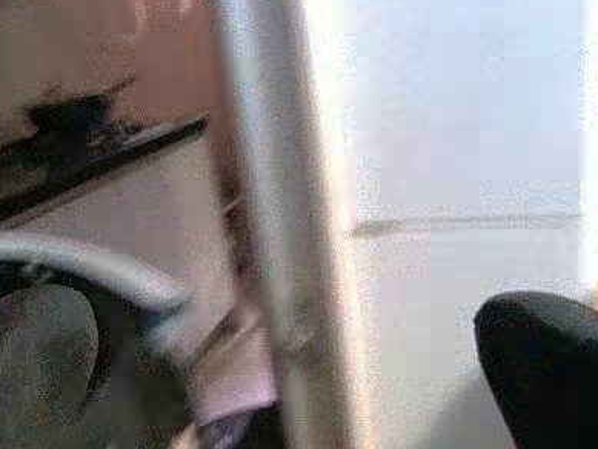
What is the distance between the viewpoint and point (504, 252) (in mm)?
360

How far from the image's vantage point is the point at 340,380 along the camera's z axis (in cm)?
40.9

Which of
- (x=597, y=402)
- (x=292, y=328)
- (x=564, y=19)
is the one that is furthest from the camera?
(x=292, y=328)

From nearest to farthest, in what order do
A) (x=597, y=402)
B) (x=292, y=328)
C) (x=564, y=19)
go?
(x=597, y=402)
(x=564, y=19)
(x=292, y=328)

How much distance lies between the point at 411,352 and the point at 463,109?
153mm

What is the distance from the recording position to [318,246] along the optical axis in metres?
0.381

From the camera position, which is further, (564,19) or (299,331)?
(299,331)

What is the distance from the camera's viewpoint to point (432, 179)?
35.4cm

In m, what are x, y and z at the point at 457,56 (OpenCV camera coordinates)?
(0.081, -0.086, 0.330)

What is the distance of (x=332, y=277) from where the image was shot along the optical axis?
1.264 feet

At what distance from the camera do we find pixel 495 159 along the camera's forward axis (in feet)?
1.128

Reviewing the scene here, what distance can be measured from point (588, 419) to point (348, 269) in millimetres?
308

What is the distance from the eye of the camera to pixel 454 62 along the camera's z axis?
331mm

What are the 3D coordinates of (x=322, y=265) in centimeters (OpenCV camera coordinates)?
(1.4, 2.5, 38.4)

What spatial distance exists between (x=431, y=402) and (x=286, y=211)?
6.15 inches

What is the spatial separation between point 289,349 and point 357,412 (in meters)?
0.067

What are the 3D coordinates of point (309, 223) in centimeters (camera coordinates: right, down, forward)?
(0.7, 0.0, 37.6)

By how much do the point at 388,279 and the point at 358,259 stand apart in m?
0.021

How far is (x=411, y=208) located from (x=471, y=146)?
0.047 meters

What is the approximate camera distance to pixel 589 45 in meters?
0.320

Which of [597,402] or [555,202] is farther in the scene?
[555,202]

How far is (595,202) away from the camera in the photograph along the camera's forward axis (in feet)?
1.134

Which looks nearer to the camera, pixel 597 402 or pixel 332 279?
pixel 597 402
